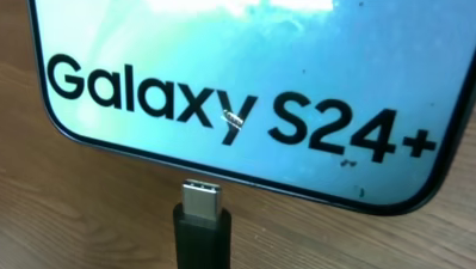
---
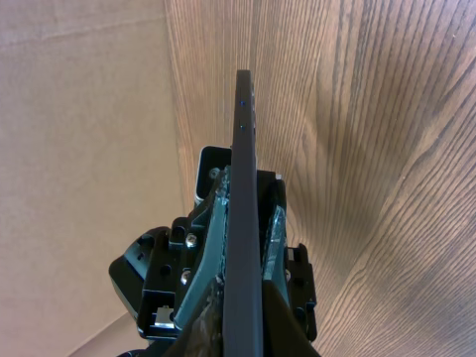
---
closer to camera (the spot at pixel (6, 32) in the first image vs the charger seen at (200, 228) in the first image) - The charger seen at (200, 228) in the first image.
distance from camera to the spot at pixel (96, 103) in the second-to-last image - 6.9 cm.
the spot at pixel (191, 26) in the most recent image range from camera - 43.1 cm.
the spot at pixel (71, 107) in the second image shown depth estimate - 43.8 cm.
